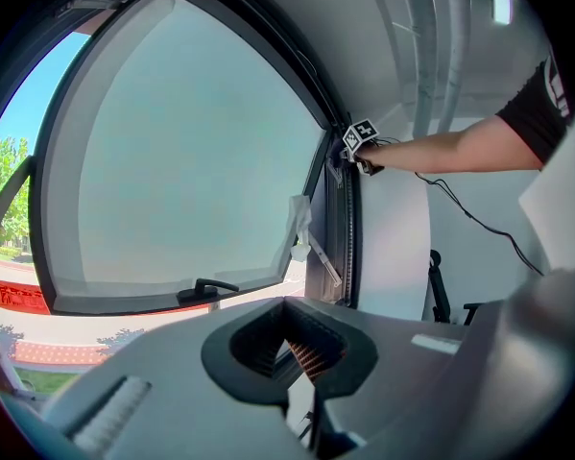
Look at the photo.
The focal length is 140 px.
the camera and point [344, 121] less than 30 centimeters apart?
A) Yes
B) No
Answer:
B
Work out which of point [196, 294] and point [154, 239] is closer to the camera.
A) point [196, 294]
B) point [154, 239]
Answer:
B
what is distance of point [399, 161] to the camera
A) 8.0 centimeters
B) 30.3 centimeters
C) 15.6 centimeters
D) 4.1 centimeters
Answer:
B
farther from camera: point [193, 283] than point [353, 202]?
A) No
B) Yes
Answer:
A
